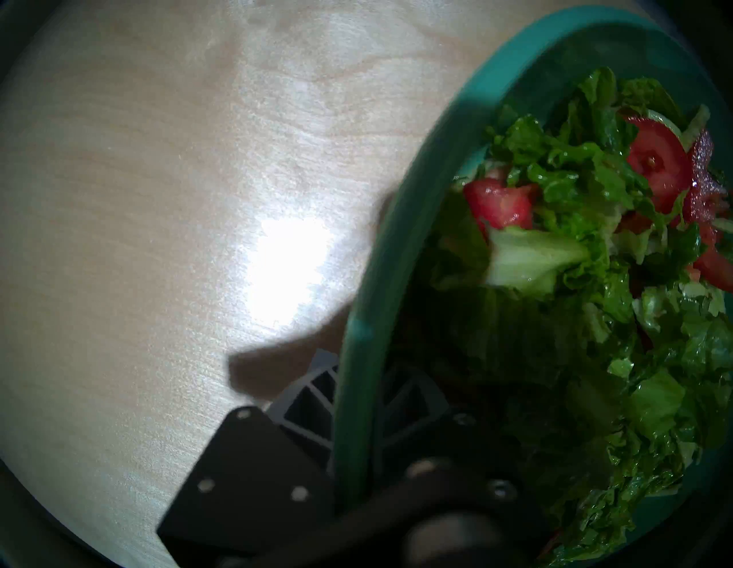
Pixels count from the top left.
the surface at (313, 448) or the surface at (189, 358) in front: the surface at (313, 448)
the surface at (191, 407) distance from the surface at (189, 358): 1 inch
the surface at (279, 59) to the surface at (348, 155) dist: 2 inches
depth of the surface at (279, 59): 4 inches
